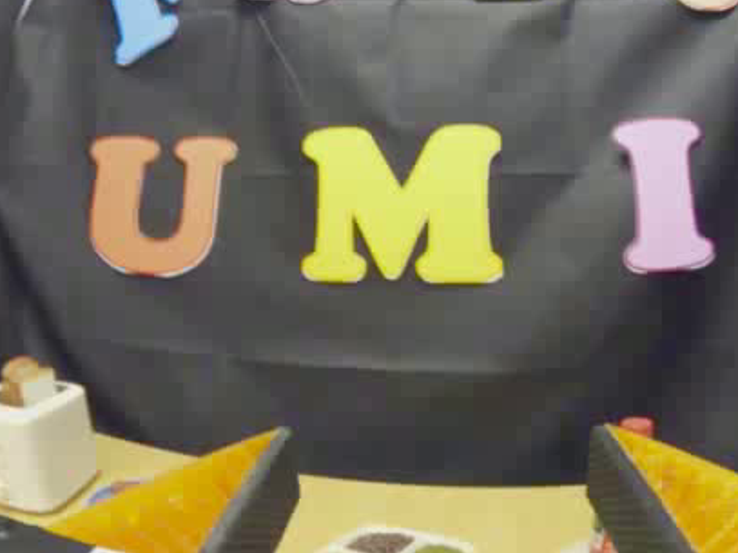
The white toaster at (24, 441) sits 611 mm from the camera.
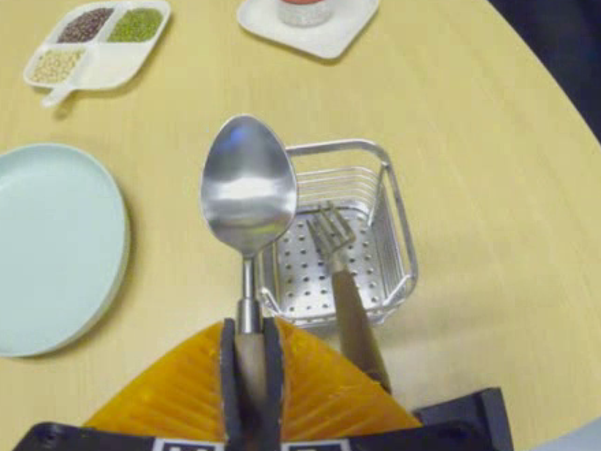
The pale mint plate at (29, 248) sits 319 mm from the camera.
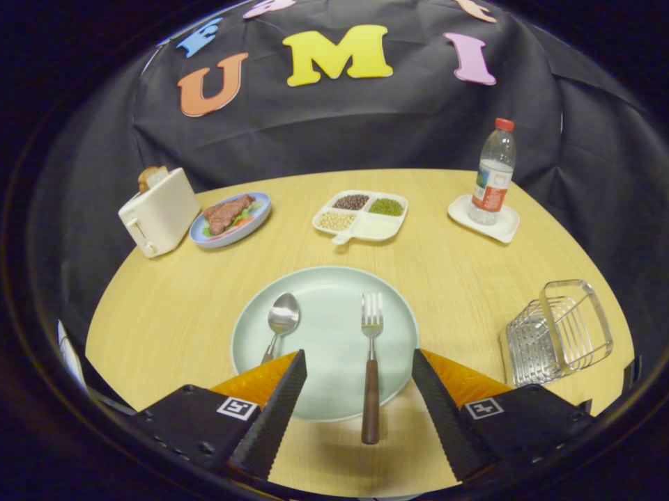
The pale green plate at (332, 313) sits 255 mm from the camera.
